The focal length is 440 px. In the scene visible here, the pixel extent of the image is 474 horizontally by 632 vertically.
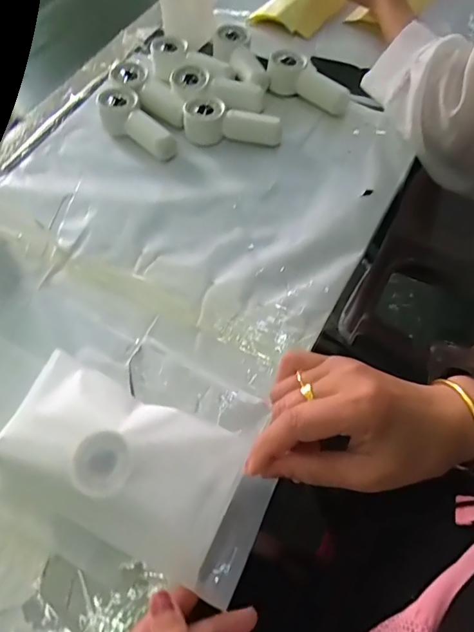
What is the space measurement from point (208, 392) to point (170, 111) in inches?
13.56

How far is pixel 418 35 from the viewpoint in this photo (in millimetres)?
494

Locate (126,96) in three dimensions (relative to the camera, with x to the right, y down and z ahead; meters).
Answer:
(-0.129, -0.255, 0.518)

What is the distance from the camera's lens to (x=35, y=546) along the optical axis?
0.315 m

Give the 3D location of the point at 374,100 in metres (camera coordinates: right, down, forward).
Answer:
(0.167, -0.261, 0.539)

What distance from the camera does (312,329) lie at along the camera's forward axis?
0.392 meters

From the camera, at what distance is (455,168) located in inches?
19.56

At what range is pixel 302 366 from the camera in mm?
313

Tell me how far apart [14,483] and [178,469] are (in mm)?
120

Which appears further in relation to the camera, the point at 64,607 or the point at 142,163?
the point at 142,163

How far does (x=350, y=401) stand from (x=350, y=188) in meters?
0.293

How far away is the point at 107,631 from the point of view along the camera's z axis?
0.290 meters

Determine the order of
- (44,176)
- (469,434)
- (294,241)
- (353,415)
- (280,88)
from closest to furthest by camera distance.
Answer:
(353,415) → (469,434) → (294,241) → (44,176) → (280,88)

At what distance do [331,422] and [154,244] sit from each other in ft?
0.876

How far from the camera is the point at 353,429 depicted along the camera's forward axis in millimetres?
256

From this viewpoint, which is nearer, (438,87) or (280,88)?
(438,87)

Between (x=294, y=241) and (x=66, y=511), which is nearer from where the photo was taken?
(x=66, y=511)

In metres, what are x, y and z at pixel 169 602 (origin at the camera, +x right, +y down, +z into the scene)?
(-0.041, 0.172, 0.268)

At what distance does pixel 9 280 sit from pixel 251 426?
0.889ft

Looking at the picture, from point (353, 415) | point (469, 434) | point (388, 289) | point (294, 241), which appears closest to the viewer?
point (353, 415)

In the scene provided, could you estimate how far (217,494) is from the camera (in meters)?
0.316

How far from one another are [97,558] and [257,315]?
0.224 m

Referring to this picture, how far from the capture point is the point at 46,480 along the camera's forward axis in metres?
0.313
